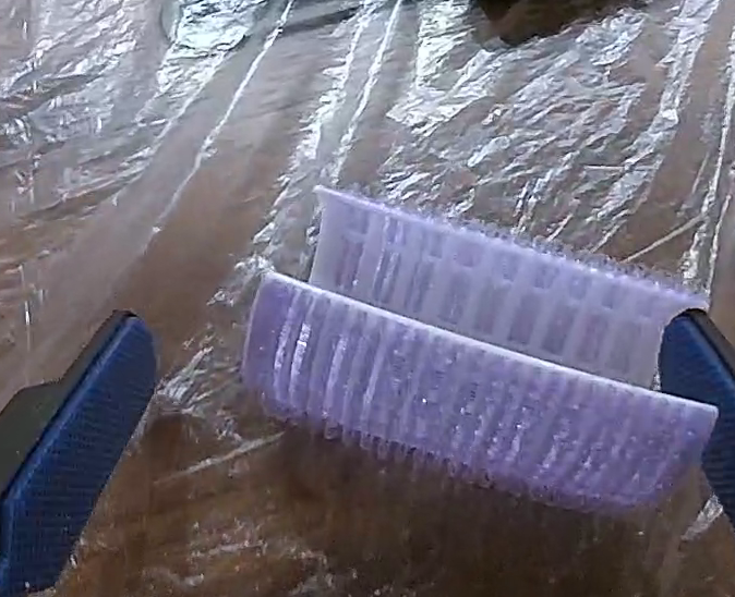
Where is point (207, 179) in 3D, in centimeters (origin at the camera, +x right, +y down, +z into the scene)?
(-3.6, -2.6, 14.7)

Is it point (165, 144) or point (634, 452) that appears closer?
point (634, 452)

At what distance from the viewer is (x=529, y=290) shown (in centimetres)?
11.6

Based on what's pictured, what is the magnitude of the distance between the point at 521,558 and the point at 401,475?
2.8 cm

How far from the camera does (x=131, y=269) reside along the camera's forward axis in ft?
0.452

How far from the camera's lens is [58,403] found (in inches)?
3.55

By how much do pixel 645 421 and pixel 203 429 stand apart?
0.079 metres

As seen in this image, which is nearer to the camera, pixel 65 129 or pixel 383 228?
pixel 383 228

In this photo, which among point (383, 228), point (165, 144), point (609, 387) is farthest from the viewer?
point (165, 144)

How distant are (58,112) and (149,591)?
11.5cm

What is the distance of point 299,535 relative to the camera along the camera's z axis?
11.9 centimetres

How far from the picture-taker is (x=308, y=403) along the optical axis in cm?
10.6

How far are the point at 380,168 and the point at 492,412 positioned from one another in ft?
0.231

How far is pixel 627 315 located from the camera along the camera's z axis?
116mm

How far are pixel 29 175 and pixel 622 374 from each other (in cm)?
13.8

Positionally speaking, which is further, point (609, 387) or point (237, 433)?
point (237, 433)

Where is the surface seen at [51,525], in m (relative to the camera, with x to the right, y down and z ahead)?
(-0.042, 0.033, 0.080)

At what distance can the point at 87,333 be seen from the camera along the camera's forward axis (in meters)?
0.132

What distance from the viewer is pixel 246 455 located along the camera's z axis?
124mm

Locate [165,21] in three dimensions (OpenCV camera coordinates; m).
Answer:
(-0.056, -0.073, 0.166)

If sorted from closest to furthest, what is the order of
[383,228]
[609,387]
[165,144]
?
[609,387], [383,228], [165,144]

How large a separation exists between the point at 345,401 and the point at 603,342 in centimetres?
4.9

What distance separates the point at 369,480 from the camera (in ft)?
0.405
